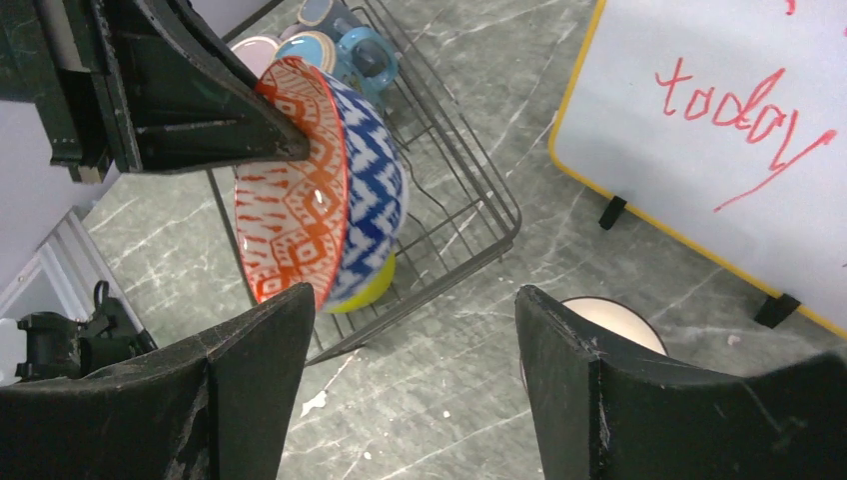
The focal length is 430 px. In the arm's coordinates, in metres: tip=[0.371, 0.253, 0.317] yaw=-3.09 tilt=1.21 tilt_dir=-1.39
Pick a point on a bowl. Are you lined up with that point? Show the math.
Bowl: pixel (331, 191)
Spot straight below the gripper: (526, 349)
Gap right in the picture ~ -0.071 m
Gap up in the picture ~ 0.071 m
Picture right, in the arm's axes = (cos(yaw), sin(yaw)) = (cos(-3.09), sin(-3.09)) = (-0.999, -0.052)
Picture up, in the arm's axes = (-sin(yaw), cos(yaw)) = (0.052, -0.999)
Move = gap right * picture right + gap up * picture up = -0.071 * (-0.999, -0.052) + 0.071 * (0.052, -0.999) = (0.075, -0.067) m
Target = tip + move = (0.371, 0.253) + (0.075, -0.067) = (0.446, 0.186) m
Length of the move = sqrt(0.075**2 + (-0.067)**2) = 0.101 m
Lined up (within 0.02 m)? 0.101 >= 0.02, so no
